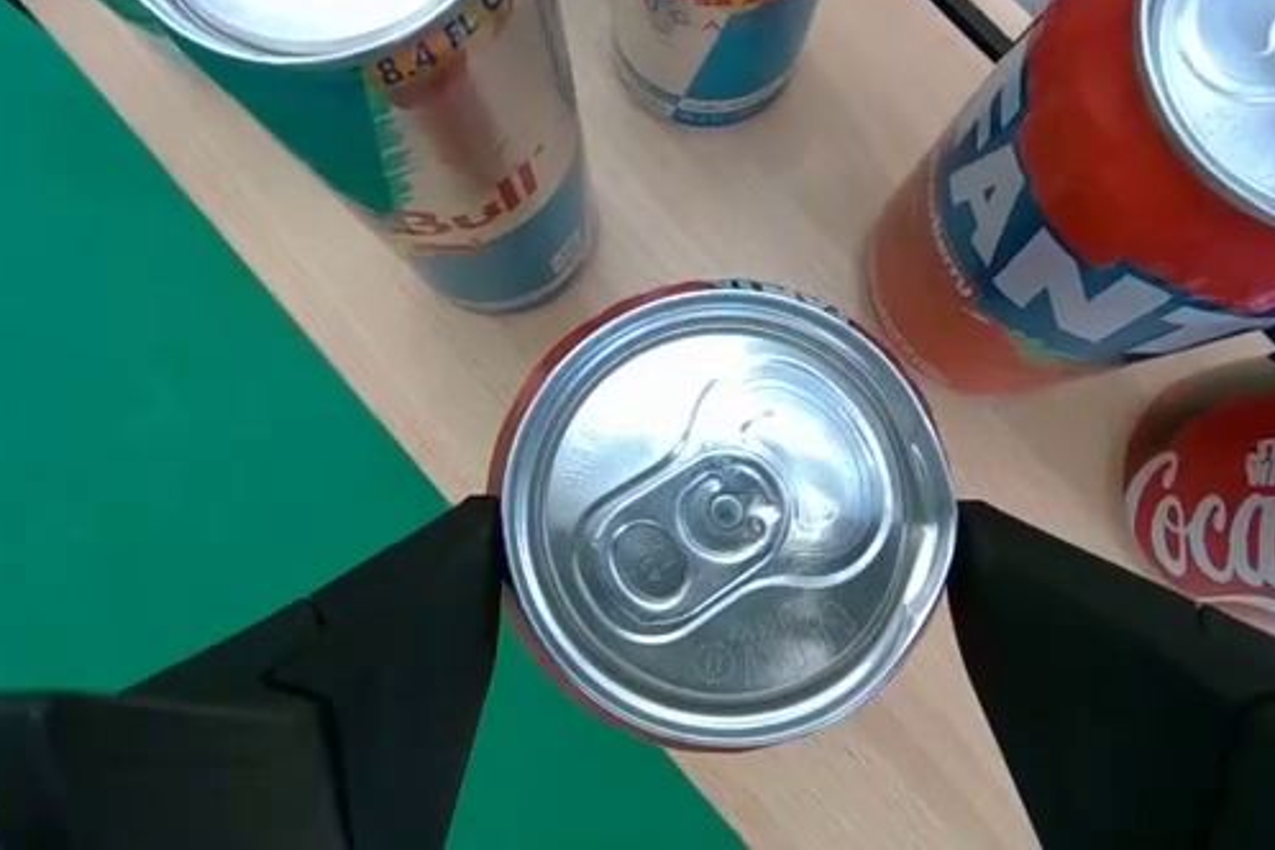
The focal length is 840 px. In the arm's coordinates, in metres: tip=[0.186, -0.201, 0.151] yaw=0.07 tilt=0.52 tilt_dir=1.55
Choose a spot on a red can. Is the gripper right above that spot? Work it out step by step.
Red can: pixel (723, 523)
Where the gripper would land: (727, 535)
Gap right in the image ≈ -0.003 m
Gap up in the image ≈ 0.002 m
Image right, in the arm's axes = (cos(yaw), sin(yaw)) = (cos(0.07), sin(0.07)) = (0.998, 0.070)
Image up, in the arm's axes = (-sin(yaw), cos(yaw)) = (-0.070, 0.998)
Move = gap right * image right + gap up * image up = -0.003 * (0.998, 0.070) + 0.002 * (-0.070, 0.998) = (-0.003, 0.002) m
Target = tip + move = (0.186, -0.201) + (-0.003, 0.002) = (0.183, -0.199) m
Distance to move = sqrt((-0.003)^2 + 0.002^2) = 0.004 m
Lined up (within 0.02 m)? 0.004 < 0.02, so yes
